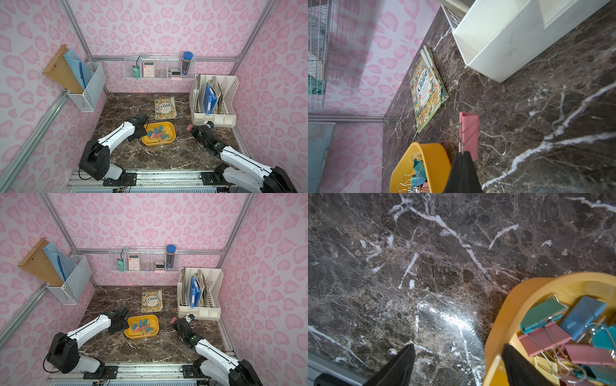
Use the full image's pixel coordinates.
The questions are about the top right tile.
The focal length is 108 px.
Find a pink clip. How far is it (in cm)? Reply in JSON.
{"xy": [468, 131], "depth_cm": 9.2}
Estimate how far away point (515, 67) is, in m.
0.165
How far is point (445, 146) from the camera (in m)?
0.271
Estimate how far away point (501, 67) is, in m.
0.152
